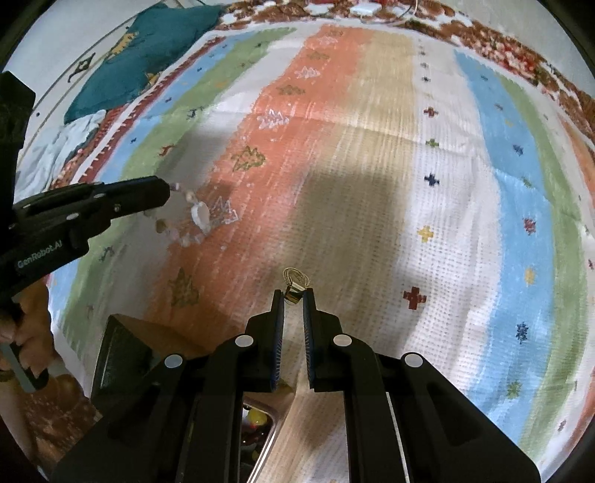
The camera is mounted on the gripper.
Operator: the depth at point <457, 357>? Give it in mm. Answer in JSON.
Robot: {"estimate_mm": 130}
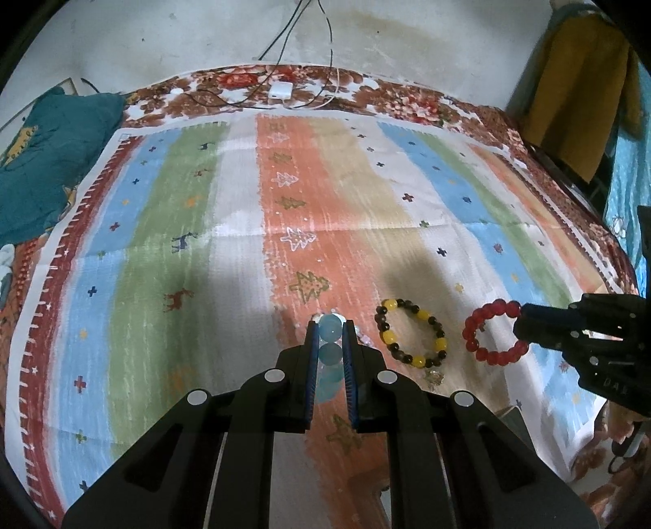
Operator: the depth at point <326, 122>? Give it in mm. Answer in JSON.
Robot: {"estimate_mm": 530}
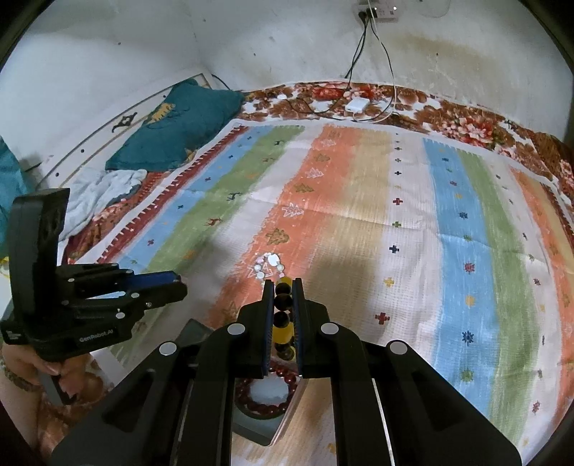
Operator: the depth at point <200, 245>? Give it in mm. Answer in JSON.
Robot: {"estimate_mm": 386}
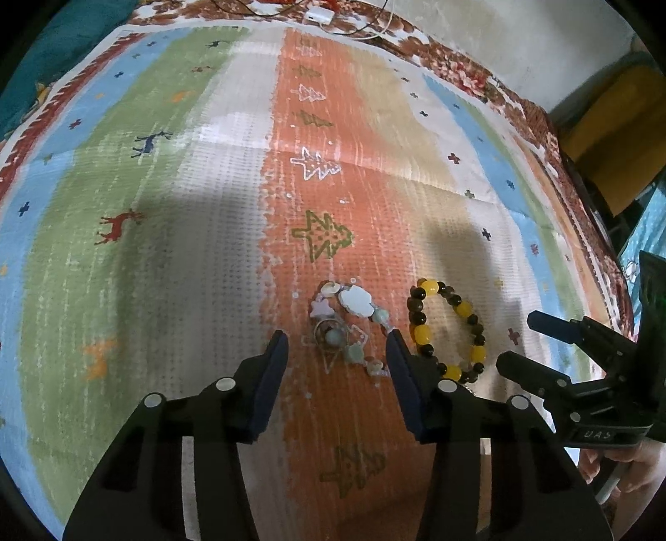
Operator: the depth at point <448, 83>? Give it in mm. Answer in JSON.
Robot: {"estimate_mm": 500}
